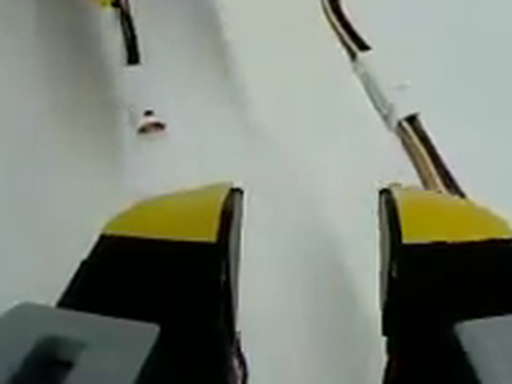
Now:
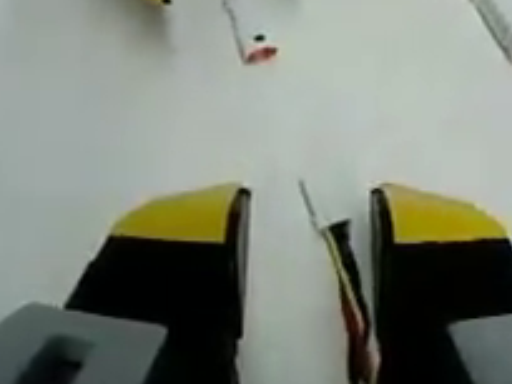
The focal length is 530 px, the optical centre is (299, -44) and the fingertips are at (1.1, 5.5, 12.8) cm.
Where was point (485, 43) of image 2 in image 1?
[366, 113]
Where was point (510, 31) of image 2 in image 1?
[389, 103]
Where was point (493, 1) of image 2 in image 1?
[373, 75]
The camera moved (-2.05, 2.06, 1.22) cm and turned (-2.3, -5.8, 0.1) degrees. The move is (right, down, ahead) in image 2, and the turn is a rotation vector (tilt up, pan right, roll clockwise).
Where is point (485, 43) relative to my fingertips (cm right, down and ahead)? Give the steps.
Same point in image 1: (366, 113)
Lens distortion: too large to triangulate
Estimated depth ≈ 18.3 cm
Right of the camera ≈ 6.8 cm
Down from the camera ≈ 3.2 cm
From the fingertips = (right, down, depth) - fingertips = (6.8, 3.2, 18.3) - (1.1, 5.5, 12.8) = (5.7, -2.3, 5.5) cm
Between the fingers? no
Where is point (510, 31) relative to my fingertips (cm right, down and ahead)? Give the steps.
Same point in image 1: (389, 103)
Lens distortion: too large to triangulate
Estimated depth ≈ 17.7 cm
Right of the camera ≈ 7.5 cm
Down from the camera ≈ 2.7 cm
From the fingertips = (right, down, depth) - fingertips = (7.5, 2.7, 17.7) - (1.1, 5.5, 12.8) = (6.4, -2.8, 4.9) cm
Between the fingers? no
